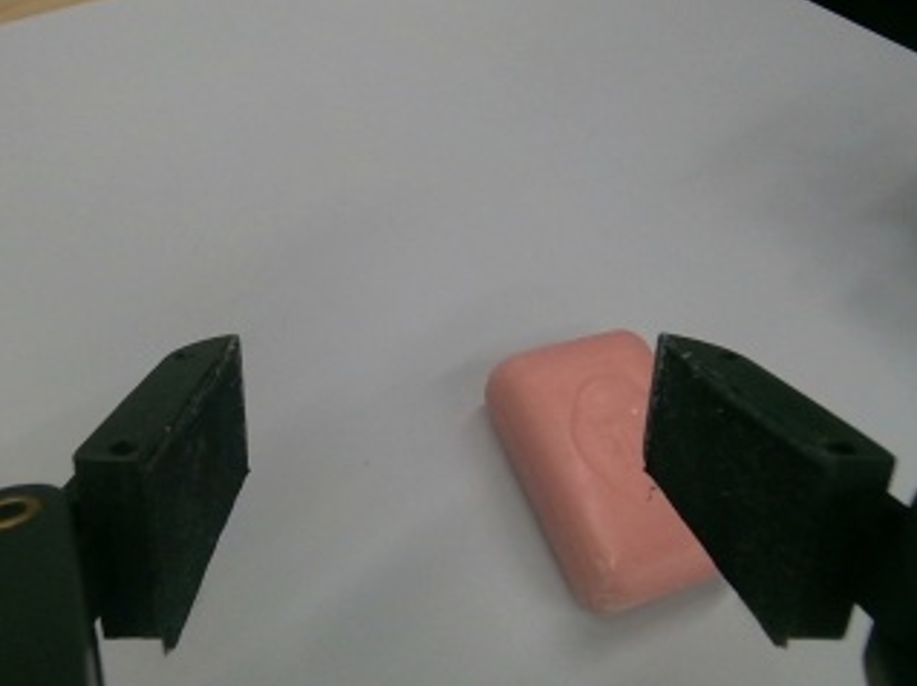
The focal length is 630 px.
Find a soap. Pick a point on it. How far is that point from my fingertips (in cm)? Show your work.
Where the fingertips would meet: at (434, 382), depth: about 11.4 cm
Soap: at (592, 462), depth: about 17.1 cm
Ahead = object depth - fingertip depth = 17.1 - 11.4 = 5.7 cm
Right of the fingertips: about 4.8 cm
Down from the fingertips: about 2.6 cm
Distance = sqrt(ahead^2 + right^2 + down^2) = sqrt(5.7^2 + 4.8^2 + 2.6^2) = 7.9 cm
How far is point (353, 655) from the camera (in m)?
0.166
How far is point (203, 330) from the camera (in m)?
0.222
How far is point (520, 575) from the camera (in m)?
0.180
